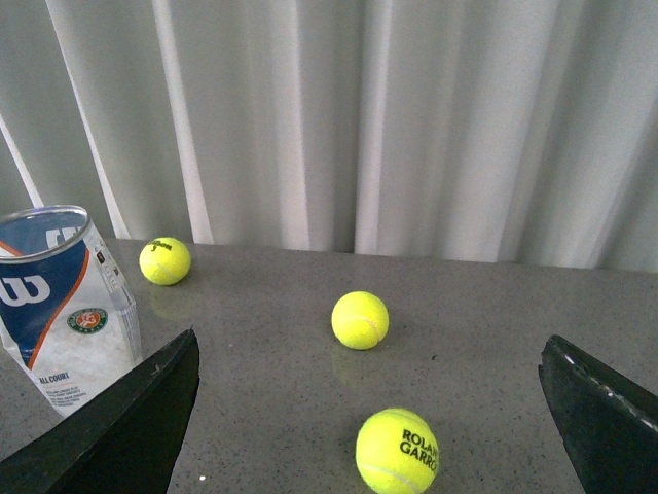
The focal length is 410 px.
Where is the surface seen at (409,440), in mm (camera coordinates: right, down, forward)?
(61, 144, 310)

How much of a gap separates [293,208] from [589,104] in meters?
0.449

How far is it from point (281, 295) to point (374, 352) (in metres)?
0.168

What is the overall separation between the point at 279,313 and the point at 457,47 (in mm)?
423

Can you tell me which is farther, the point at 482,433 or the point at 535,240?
the point at 535,240

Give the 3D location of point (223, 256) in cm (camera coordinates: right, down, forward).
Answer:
(-17.6, 0.8, 68.3)

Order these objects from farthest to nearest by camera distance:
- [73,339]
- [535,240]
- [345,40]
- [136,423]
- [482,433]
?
[535,240] > [345,40] > [482,433] > [73,339] > [136,423]

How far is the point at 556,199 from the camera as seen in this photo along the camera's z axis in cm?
63.6

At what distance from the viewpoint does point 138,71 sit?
602 millimetres

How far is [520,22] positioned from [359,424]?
0.497 meters

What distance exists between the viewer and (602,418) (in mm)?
79

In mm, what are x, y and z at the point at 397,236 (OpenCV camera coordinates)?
(112, -26, 678)

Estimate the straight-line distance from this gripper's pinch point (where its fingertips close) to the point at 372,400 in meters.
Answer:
0.352

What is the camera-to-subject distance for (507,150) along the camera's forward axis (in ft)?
1.866

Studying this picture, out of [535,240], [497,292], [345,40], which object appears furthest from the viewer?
[535,240]

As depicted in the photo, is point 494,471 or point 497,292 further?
point 497,292

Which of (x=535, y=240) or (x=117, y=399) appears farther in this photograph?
(x=535, y=240)

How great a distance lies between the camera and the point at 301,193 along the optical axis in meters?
0.646

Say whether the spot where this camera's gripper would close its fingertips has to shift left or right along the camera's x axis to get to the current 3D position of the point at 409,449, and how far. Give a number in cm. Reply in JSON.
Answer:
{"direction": "right", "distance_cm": 5.2}

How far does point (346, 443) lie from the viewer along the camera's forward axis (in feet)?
1.255

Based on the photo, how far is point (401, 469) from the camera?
0.987 ft

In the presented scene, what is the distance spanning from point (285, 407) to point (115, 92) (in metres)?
0.515

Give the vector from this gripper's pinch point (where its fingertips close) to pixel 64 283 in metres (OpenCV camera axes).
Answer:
(-0.193, -0.001, 0.183)

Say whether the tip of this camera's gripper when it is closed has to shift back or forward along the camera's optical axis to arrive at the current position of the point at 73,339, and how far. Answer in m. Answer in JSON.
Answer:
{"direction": "forward", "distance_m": 0.208}

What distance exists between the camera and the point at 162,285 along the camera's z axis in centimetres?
60.6

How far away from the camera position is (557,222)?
0.648 m

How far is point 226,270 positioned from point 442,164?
373mm
